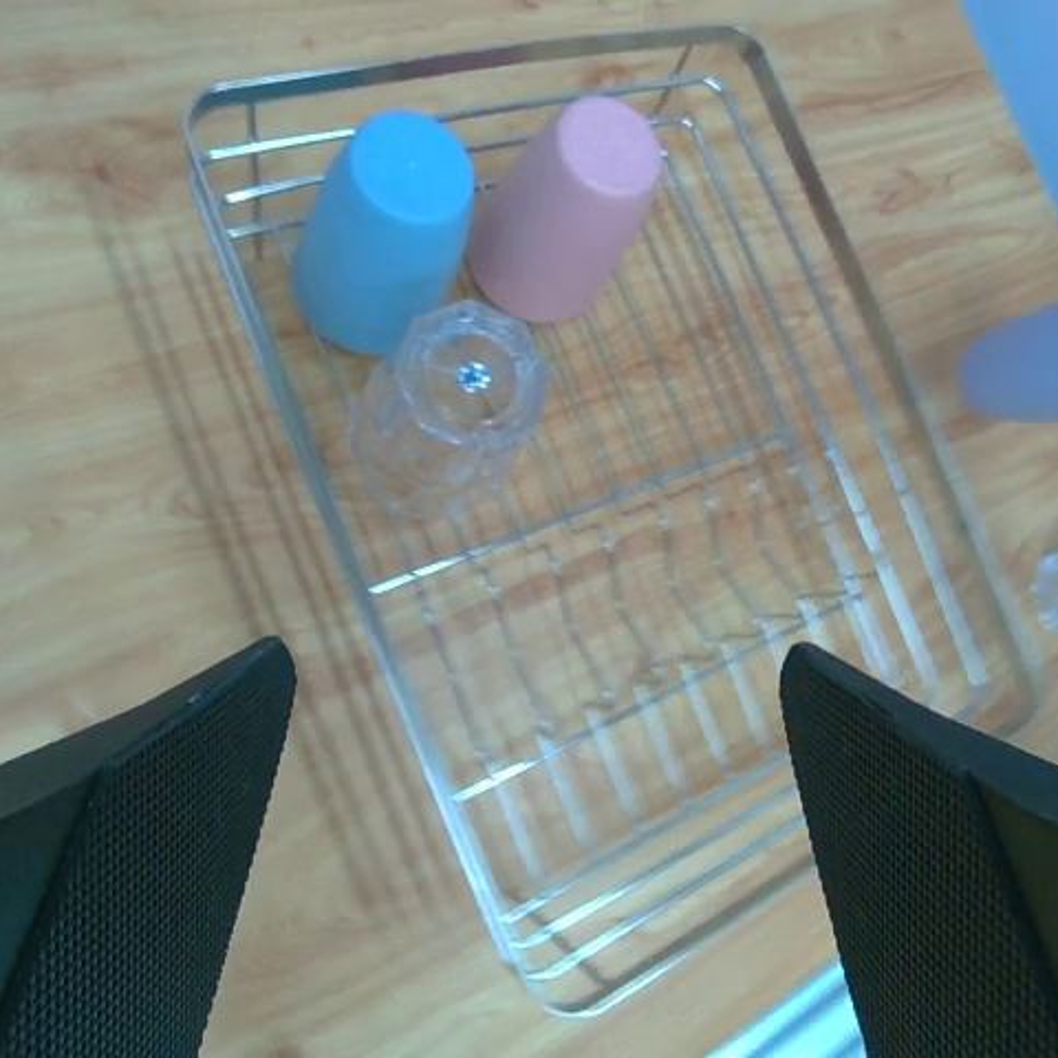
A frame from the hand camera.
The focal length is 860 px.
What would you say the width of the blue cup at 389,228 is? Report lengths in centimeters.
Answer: It measures about 6.7 cm.
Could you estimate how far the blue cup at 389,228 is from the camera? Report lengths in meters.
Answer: Estimated at 0.344 m.
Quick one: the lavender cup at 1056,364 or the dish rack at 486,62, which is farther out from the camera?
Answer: I'd go with the lavender cup.
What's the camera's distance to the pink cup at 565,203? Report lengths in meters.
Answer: Roughly 0.387 m from the viewpoint.
